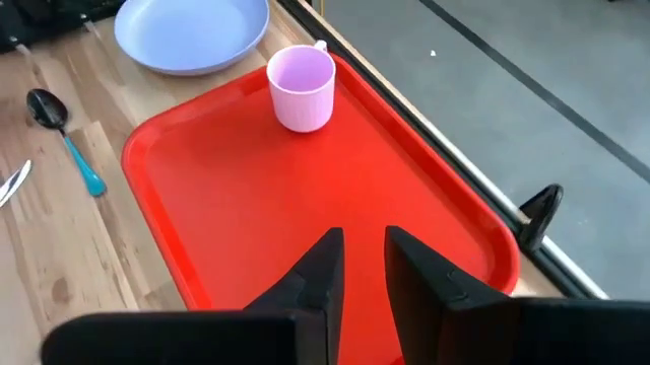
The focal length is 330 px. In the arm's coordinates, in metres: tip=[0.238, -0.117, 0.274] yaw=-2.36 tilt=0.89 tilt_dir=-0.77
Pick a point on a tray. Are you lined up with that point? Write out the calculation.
Tray: at (245, 186)
Spot straight below the gripper: (347, 335)
Gap right in the image ~ -0.133 m
Gap up in the image ~ 0.180 m
Image right, in the arm's axes = (cos(yaw), sin(yaw)) = (cos(-2.36), sin(-2.36)) = (-0.710, -0.704)
Image up, in the arm's axes = (-sin(yaw), cos(yaw)) = (0.704, -0.710)
Move = gap right * image right + gap up * image up = -0.133 * (-0.710, -0.704) + 0.180 * (0.704, -0.710) = (0.221, -0.034) m
New position = tip + move = (0.238, -0.117) + (0.221, -0.034) = (0.459, -0.151) m
Distance to move = sqrt(0.221**2 + (-0.034)**2) = 0.224 m
Lined up (within 0.02 m)? 0.224 >= 0.02, so no
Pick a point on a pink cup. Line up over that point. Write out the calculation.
Pink cup: at (301, 69)
Spot straight below the gripper: (347, 335)
Gap right in the image ~ -0.059 m
Gap up in the image ~ 0.322 m
Image right, in the arm's axes = (cos(yaw), sin(yaw)) = (cos(-2.36), sin(-2.36)) = (-0.710, -0.704)
Image up, in the arm's axes = (-sin(yaw), cos(yaw)) = (0.704, -0.710)
Move = gap right * image right + gap up * image up = -0.059 * (-0.710, -0.704) + 0.322 * (0.704, -0.710) = (0.269, -0.187) m
New position = tip + move = (0.238, -0.117) + (0.269, -0.187) = (0.507, -0.304) m
Distance to move = sqrt(0.269**2 + (-0.187)**2) = 0.328 m
Lined up before the move (within 0.02 m)? 0.328 >= 0.02, so no
